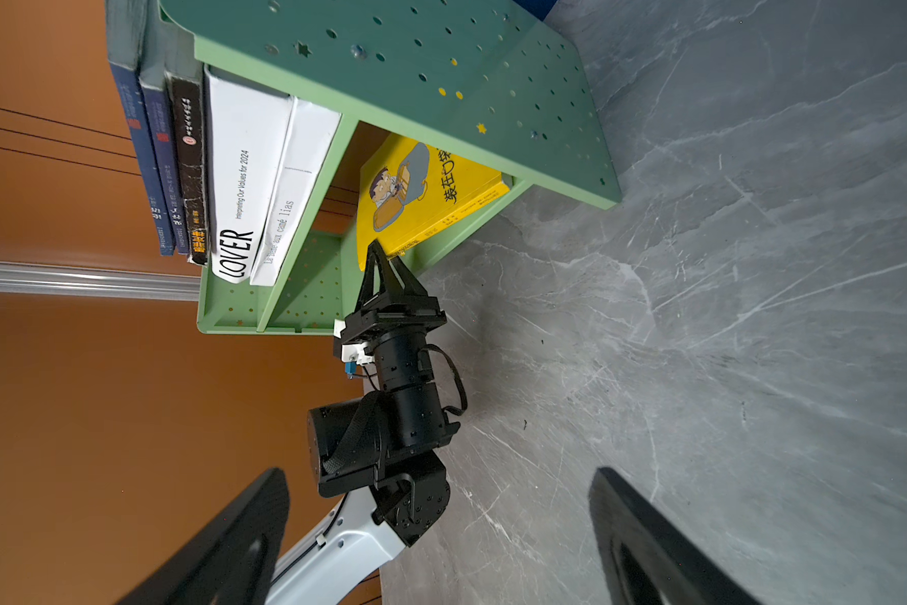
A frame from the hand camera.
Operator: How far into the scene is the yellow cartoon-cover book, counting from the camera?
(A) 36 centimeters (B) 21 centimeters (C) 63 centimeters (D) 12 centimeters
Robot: (A)
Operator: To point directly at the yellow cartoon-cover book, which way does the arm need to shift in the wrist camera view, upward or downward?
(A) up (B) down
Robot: (A)
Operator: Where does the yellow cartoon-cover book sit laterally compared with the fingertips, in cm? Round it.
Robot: 1 centimeter to the left
